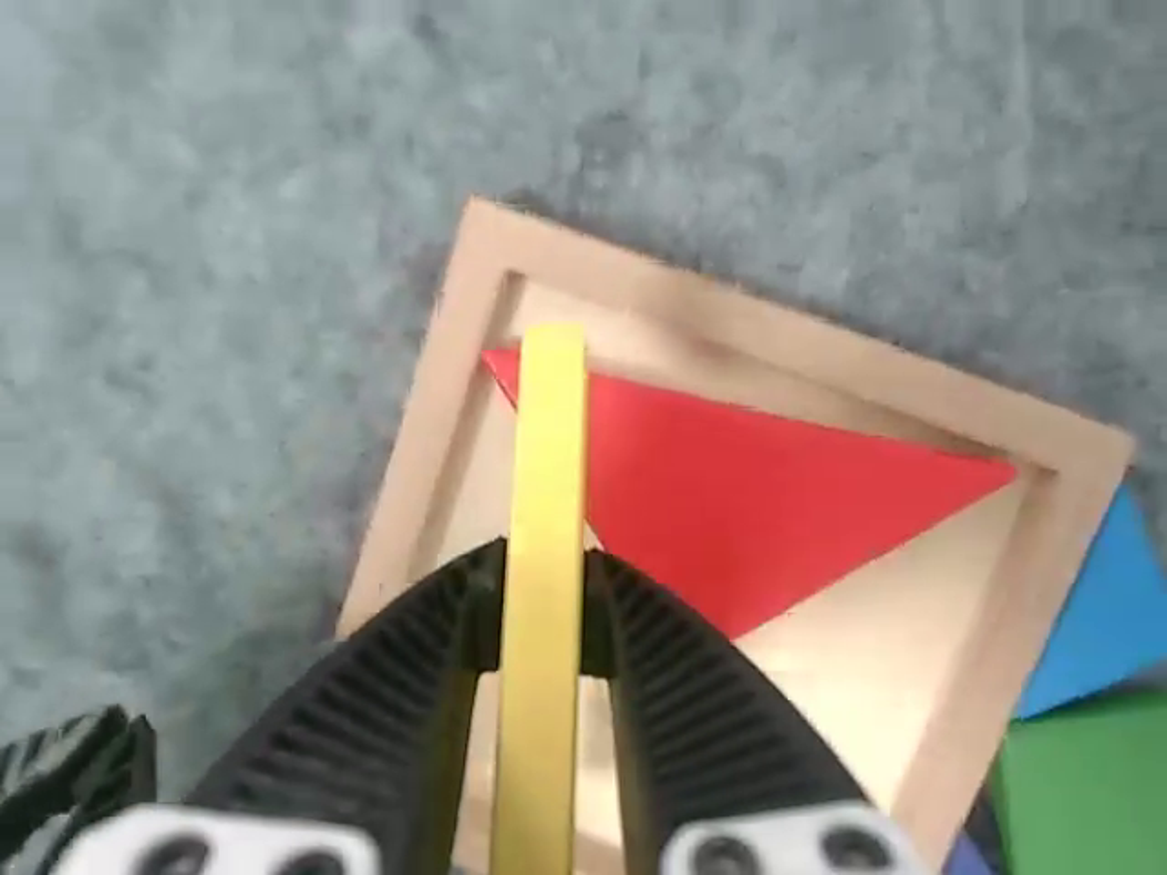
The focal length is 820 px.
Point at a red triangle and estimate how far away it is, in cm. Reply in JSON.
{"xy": [743, 509], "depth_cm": 14.6}
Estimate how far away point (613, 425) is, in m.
0.146
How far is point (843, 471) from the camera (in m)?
0.143
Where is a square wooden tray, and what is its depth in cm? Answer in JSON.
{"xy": [908, 657], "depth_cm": 15.5}
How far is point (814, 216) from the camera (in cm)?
14.8
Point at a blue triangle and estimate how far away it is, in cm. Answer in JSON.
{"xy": [1107, 637], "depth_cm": 14.6}
